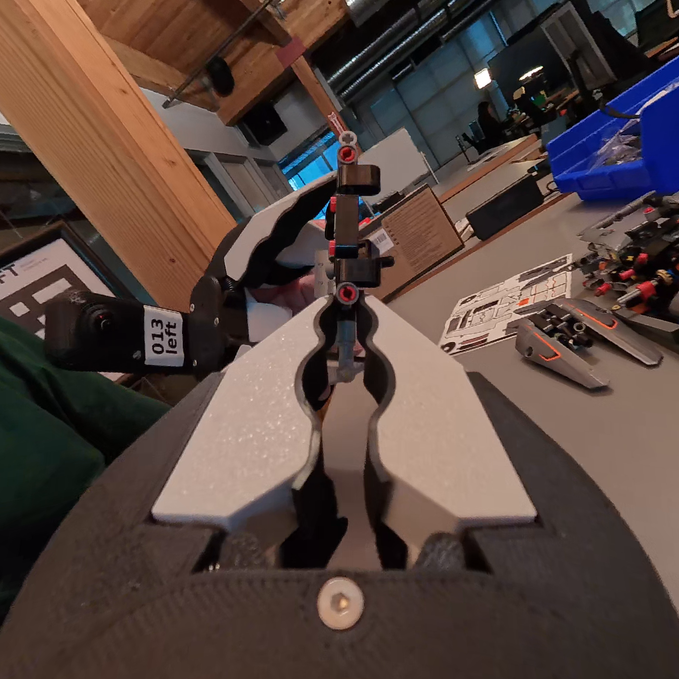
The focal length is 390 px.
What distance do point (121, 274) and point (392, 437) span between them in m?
2.836

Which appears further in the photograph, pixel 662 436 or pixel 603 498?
pixel 662 436

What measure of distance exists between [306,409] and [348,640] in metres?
0.044

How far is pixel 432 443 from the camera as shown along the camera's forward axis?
7.7cm

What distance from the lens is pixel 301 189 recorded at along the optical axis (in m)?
0.191

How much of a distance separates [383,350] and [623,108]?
70.6 centimetres

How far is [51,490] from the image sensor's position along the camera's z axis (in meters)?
0.299

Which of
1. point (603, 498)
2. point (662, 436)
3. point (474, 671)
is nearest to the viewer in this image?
point (474, 671)

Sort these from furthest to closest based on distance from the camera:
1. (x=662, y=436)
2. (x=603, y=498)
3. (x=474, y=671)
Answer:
1. (x=662, y=436)
2. (x=603, y=498)
3. (x=474, y=671)

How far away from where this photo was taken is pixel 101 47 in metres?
0.736

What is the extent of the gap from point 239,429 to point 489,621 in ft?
0.172

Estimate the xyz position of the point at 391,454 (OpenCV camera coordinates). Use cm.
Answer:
(1.0, 2.2, 7.4)

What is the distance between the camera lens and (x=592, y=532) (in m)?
0.061

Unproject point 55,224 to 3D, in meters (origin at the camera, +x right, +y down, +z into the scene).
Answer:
(-0.518, -0.210, 0.717)

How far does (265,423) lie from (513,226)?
731 mm

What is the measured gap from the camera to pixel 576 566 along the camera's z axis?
0.057 meters

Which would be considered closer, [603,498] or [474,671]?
[474,671]

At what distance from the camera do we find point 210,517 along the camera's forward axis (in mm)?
64

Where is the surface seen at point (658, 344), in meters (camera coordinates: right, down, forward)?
(0.211, 0.003, 0.255)

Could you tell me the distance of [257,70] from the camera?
4796 millimetres

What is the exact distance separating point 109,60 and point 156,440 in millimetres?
941

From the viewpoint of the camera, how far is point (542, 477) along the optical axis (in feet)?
0.229
